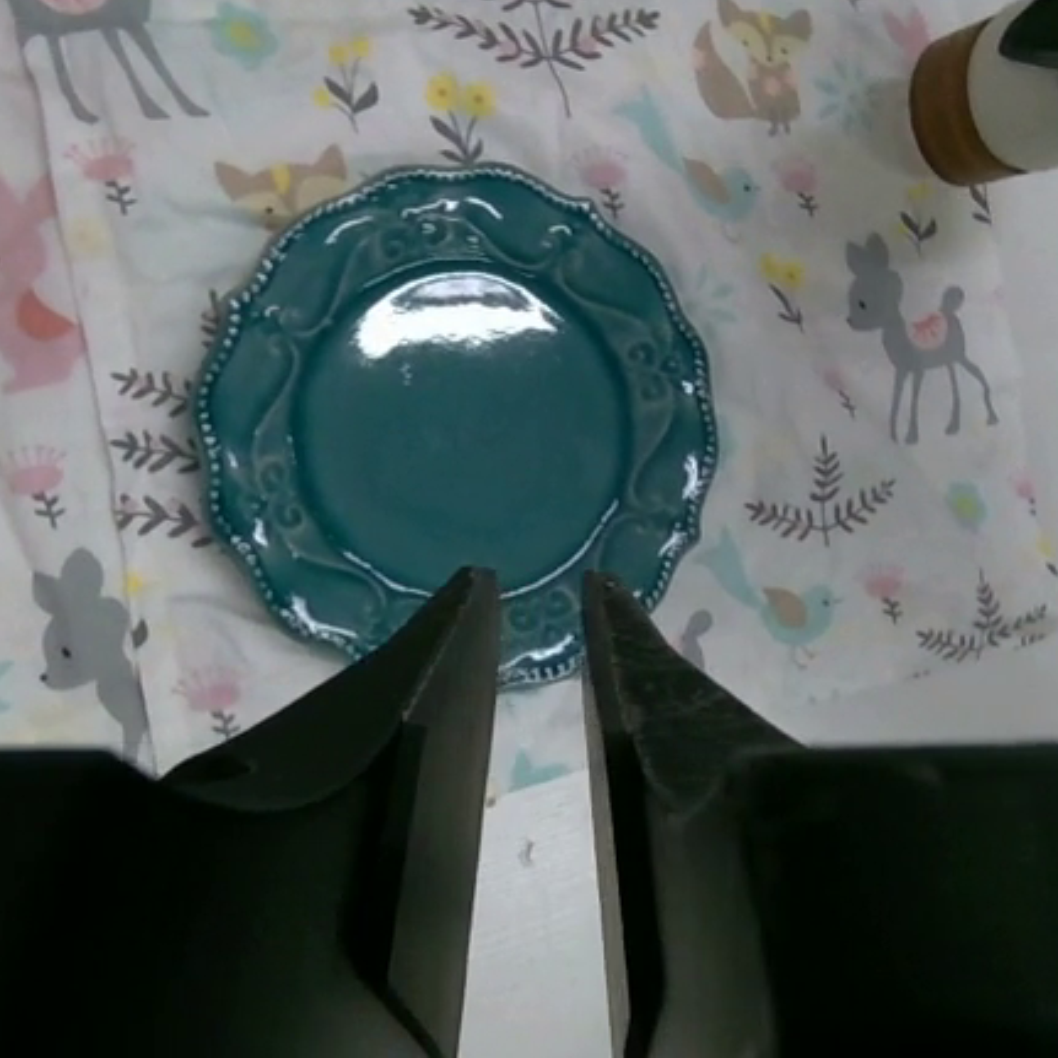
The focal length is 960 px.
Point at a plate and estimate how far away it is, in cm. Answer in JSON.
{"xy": [452, 381], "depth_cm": 38.3}
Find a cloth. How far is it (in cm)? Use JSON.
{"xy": [50, 143], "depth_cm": 33.7}
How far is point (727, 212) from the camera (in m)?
0.43
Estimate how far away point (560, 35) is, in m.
0.41
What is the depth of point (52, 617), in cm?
33.6
